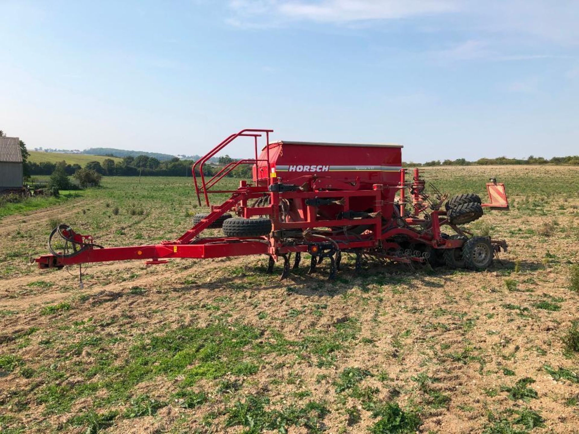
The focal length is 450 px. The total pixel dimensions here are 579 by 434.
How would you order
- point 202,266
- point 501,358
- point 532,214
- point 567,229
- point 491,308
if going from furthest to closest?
1. point 532,214
2. point 567,229
3. point 202,266
4. point 491,308
5. point 501,358

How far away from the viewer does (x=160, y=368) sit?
5137 mm

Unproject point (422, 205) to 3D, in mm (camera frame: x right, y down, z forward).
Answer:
(3018, -257, 10133)

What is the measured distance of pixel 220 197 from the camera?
112 feet

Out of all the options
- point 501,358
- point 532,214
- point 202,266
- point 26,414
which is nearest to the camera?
point 26,414

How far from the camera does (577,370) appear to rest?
190 inches

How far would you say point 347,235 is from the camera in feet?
31.7

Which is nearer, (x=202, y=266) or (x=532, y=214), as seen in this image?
(x=202, y=266)

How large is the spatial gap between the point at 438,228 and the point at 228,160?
9.25m

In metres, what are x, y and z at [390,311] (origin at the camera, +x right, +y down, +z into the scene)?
(1.62, 1.52, 7.11)

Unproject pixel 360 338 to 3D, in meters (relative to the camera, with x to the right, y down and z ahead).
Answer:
(0.96, 1.64, 6.04)

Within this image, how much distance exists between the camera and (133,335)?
6.11 metres

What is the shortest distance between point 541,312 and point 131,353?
5.94 meters

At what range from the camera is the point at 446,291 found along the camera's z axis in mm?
8172

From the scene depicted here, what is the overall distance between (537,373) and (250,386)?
3106mm

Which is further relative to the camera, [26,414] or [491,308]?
[491,308]

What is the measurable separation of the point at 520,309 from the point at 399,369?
9.71ft

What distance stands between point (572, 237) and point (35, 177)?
7185 cm

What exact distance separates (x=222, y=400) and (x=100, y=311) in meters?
3.56

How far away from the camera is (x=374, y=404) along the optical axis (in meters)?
4.32

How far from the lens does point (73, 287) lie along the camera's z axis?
855 centimetres

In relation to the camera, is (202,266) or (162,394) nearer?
(162,394)

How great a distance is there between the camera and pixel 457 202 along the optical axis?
10.1 meters
